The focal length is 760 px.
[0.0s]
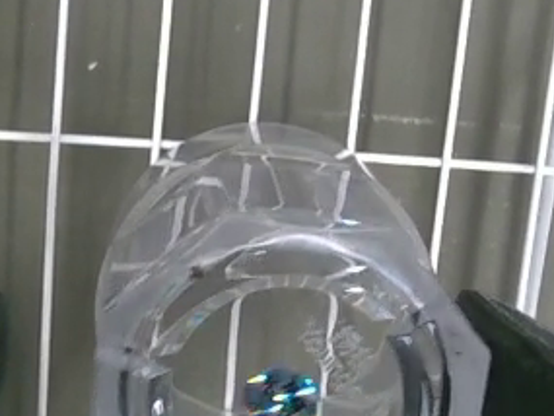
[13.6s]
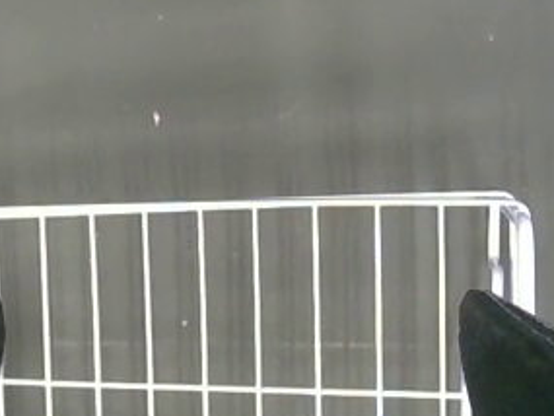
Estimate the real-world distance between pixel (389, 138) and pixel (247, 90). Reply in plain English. About 74mm apart.
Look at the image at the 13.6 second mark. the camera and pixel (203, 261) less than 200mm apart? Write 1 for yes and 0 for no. 0
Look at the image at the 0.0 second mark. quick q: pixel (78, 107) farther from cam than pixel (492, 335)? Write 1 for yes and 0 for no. 1
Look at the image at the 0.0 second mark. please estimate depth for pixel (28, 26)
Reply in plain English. It's about 238mm away.
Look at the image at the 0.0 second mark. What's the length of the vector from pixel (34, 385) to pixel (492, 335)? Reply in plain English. ~77mm
